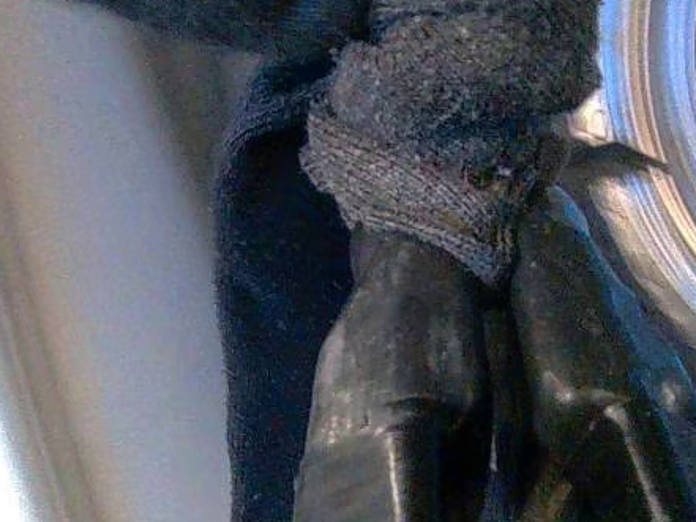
**Tell me which of the dark grey knitted garment at [420, 117] and the surface at [628, 27] sits nearer to the lens.**
dark grey knitted garment at [420, 117]

**If you stretched a string from the dark grey knitted garment at [420, 117] straight to the surface at [628, 27], how long would it be in centimeters? Digits only.**
48.7

**The surface at [267, 316] and the surface at [538, 249]: which of them is farther from the lens?**
surface at [267, 316]

**Checking: how far is the surface at [491, 85] from my camera right now in centimeters? Digits only.**
6.4

**Out of the surface at [387, 54] and the surface at [46, 264], which is closer in?**
surface at [387, 54]

